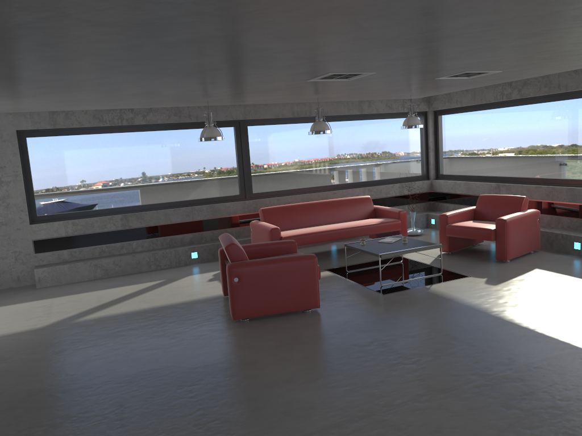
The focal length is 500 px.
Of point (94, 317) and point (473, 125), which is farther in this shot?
point (473, 125)

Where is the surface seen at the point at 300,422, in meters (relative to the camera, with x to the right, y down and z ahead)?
(0.07, 1.44, 3.54)

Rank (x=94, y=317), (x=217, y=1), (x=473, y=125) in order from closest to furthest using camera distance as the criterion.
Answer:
(x=217, y=1)
(x=94, y=317)
(x=473, y=125)

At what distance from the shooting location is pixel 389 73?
5.58m

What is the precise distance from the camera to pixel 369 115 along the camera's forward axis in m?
10.3

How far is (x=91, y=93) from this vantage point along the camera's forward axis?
5541 mm

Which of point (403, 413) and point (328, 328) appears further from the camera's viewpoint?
point (328, 328)

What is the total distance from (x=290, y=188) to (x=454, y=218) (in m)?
3.23

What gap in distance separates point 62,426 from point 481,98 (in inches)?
340

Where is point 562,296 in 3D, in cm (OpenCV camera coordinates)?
(313, 90, 580)

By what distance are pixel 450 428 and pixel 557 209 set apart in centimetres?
608

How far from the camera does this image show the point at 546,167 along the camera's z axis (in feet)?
28.0

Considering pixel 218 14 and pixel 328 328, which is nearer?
pixel 218 14

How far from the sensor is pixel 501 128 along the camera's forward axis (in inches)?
367

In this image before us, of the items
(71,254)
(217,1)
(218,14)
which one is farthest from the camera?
(71,254)

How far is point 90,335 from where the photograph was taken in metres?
5.58

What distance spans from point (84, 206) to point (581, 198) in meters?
7.98

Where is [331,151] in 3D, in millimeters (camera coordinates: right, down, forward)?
(808, -1336, 10170)

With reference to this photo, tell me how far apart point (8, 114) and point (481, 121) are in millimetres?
8276

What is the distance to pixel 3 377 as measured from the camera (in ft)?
15.2

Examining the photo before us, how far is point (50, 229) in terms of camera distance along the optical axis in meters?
8.15

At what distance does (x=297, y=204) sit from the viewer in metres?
9.04

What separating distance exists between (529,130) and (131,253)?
7.20 m
